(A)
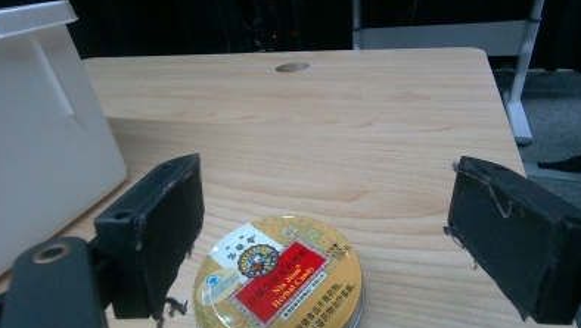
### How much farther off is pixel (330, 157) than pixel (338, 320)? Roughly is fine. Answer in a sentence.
Seen from the camera, pixel (330, 157) lies further off than pixel (338, 320) by about 5 inches.

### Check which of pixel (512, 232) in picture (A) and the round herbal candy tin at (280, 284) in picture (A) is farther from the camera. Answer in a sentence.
Of pixel (512, 232) in picture (A) and the round herbal candy tin at (280, 284) in picture (A), the more remote from the camera is the round herbal candy tin at (280, 284) in picture (A).

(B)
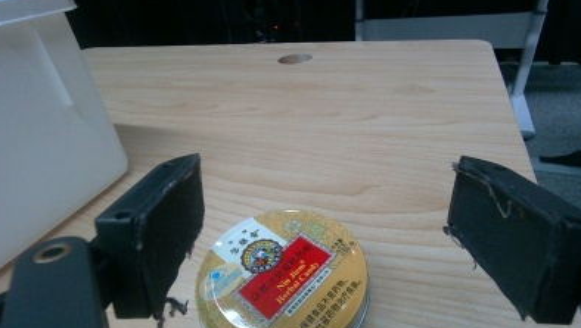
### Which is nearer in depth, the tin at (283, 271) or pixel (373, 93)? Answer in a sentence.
When the tin at (283, 271) and pixel (373, 93) are compared by distance to the camera, the closer is the tin at (283, 271).

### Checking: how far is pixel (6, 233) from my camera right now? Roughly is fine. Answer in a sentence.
From where the picture was taken, pixel (6, 233) is about 7 inches away.

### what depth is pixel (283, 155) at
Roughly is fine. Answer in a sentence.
The z-distance from the camera to pixel (283, 155) is 10 inches.

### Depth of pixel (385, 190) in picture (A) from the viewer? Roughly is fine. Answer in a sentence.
Measured from the camera, pixel (385, 190) in picture (A) is 8 inches away.

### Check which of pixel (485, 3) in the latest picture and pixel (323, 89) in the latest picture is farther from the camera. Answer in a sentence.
Measured from the camera, the farther of pixel (485, 3) in the latest picture and pixel (323, 89) in the latest picture is pixel (485, 3) in the latest picture.

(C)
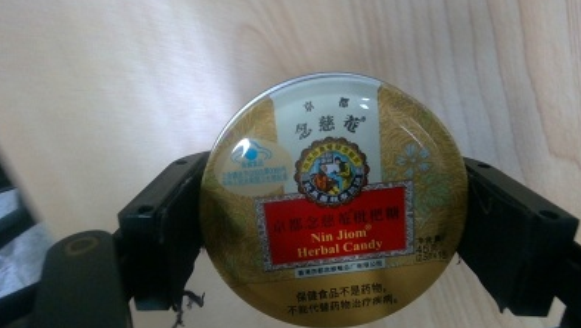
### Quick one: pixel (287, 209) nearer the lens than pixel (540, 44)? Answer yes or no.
yes

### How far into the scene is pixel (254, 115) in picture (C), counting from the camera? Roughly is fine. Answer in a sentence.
Pixel (254, 115) in picture (C) lies at roughly 3 inches from the camera.

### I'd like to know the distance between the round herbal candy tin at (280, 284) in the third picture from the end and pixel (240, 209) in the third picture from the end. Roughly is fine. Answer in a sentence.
The estimated distance from pixel (240, 209) in the third picture from the end to the round herbal candy tin at (280, 284) in the third picture from the end is 3 inches.

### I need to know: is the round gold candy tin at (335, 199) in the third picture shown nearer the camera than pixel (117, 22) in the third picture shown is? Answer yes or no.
yes

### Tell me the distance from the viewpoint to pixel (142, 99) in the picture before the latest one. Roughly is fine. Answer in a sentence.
Looking through the camera, pixel (142, 99) in the picture before the latest one is about 16 inches away.

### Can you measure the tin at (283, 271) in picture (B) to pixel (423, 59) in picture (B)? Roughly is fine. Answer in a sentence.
The straight-line distance between the tin at (283, 271) in picture (B) and pixel (423, 59) in picture (B) is 14 inches.

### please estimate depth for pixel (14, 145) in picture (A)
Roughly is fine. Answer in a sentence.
From the lens, pixel (14, 145) in picture (A) is about 7 inches away.

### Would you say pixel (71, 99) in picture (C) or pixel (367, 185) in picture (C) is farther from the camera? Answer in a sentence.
Of pixel (71, 99) in picture (C) and pixel (367, 185) in picture (C), the one with the larger depth is pixel (71, 99) in picture (C).

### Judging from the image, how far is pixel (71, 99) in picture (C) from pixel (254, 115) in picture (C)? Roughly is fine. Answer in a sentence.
The straight-line distance between pixel (71, 99) in picture (C) and pixel (254, 115) in picture (C) is 4 inches.

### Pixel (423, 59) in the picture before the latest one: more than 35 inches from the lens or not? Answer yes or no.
no

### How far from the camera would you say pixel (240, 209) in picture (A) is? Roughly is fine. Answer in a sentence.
The camera is separated from pixel (240, 209) in picture (A) by 8 inches.

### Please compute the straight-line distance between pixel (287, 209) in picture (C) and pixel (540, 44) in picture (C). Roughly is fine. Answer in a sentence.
The real-world distance between pixel (287, 209) in picture (C) and pixel (540, 44) in picture (C) is approximately 5 inches.

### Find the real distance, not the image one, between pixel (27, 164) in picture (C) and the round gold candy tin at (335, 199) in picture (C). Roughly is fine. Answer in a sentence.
Between pixel (27, 164) in picture (C) and the round gold candy tin at (335, 199) in picture (C), the distance is 6 inches.

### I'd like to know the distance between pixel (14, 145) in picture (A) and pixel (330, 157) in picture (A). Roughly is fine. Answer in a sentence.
Between pixel (14, 145) in picture (A) and pixel (330, 157) in picture (A), the distance is 8 inches.

